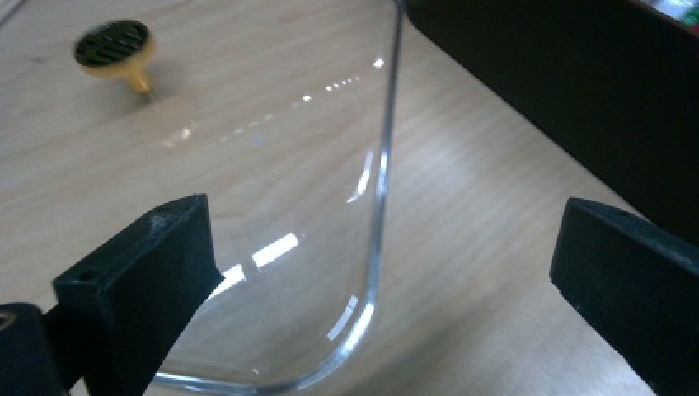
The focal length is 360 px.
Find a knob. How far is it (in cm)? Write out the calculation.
Position in the image: (116, 50)
Endpoints: (73, 51), (148, 57)
Size in pixels = √((148 - 73)² + (57 - 51)²) = 75 px
Actual size ≈ 3.3 cm
Distance = focal length × actual size / size in pixels = 360 × 3.3 / 75 = 15.8 cm
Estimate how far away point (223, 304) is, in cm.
13.1
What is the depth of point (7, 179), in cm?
16.3
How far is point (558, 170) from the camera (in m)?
0.154
